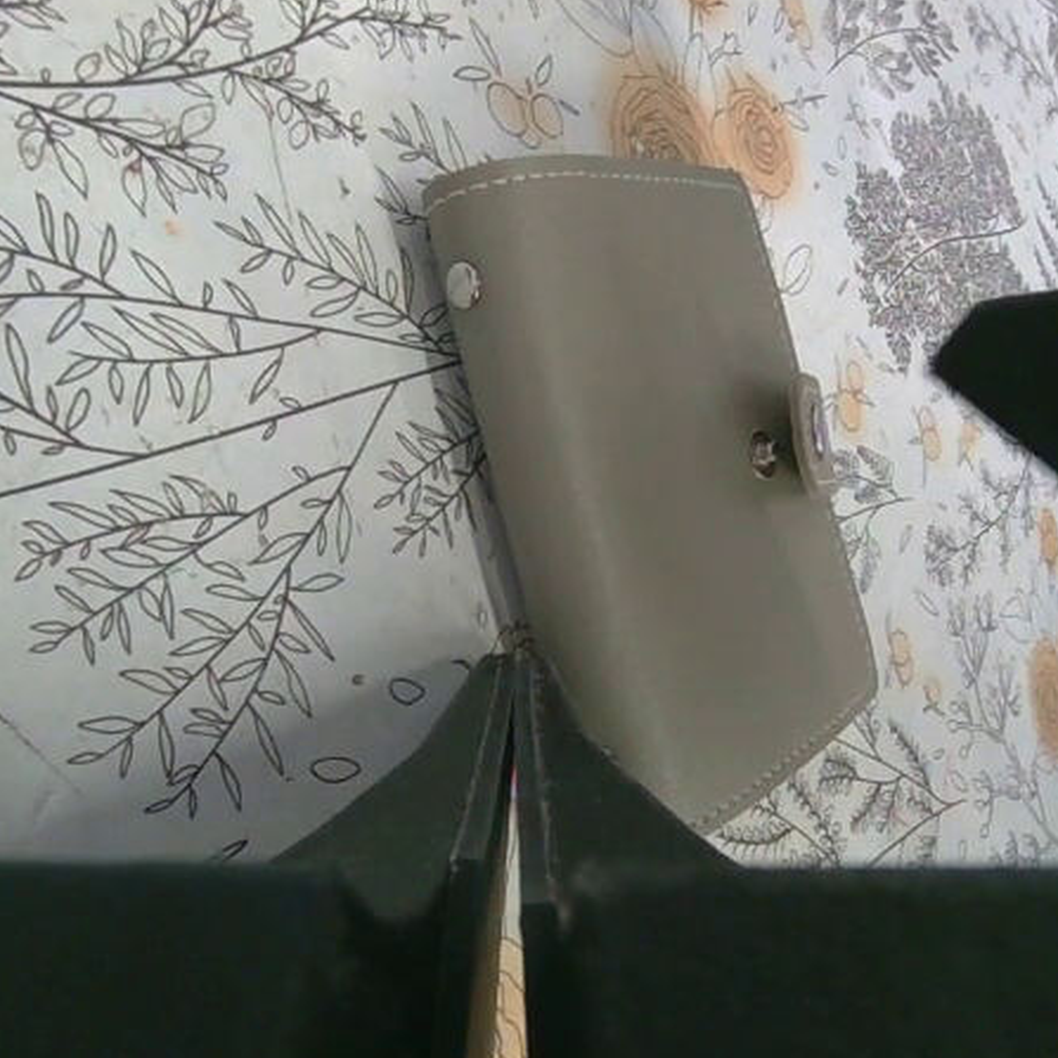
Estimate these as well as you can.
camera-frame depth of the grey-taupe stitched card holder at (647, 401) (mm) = 157
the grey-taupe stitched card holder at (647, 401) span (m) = 0.103
